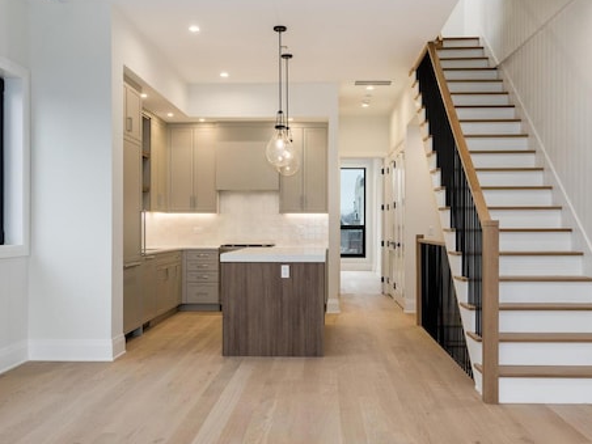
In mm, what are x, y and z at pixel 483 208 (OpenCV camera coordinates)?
(1322, -91, 3734)

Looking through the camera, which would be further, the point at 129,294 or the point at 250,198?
the point at 250,198

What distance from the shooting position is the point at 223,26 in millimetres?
5209

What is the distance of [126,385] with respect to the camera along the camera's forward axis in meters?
3.90

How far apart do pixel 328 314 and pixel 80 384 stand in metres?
3.78

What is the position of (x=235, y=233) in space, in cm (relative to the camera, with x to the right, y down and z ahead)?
(-90, 18, 795)

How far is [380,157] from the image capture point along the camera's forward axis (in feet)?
31.2

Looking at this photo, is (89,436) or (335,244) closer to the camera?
(89,436)

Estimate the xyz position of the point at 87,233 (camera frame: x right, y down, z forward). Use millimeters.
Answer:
(-1790, 103, 4600)

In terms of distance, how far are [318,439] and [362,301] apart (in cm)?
560

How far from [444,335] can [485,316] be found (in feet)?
5.28

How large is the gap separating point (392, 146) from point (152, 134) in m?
3.97

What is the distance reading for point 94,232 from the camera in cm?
460

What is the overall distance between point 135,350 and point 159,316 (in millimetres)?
1459

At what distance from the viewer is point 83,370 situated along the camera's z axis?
14.2 ft

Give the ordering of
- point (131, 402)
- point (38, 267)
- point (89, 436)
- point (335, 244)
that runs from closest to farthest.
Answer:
point (89, 436)
point (131, 402)
point (38, 267)
point (335, 244)

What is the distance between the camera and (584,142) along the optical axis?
4306 millimetres

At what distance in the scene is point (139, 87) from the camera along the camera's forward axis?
570cm

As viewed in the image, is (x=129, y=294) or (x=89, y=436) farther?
(x=129, y=294)

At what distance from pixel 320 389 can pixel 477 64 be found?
4754 millimetres

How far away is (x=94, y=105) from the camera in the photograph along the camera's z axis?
15.2ft

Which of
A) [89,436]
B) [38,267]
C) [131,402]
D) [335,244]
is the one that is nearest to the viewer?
[89,436]

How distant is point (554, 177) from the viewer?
491 cm
